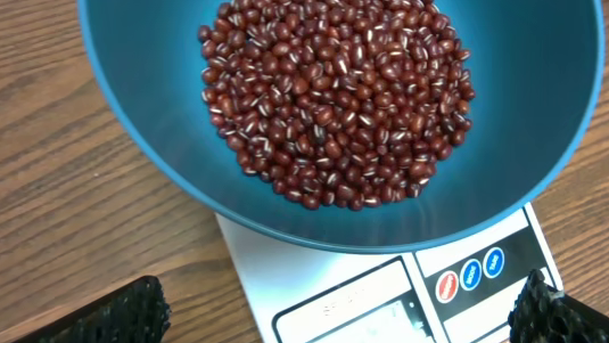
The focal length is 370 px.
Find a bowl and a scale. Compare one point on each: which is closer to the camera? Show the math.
Bowl: pixel (521, 7), depth ~ 15.5 cm
Scale: pixel (400, 312), depth ~ 17.7 cm
Depths: 15.5 < 17.7
Answer: bowl
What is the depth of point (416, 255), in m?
0.182
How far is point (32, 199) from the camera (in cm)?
17.8
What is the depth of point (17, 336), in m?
0.165
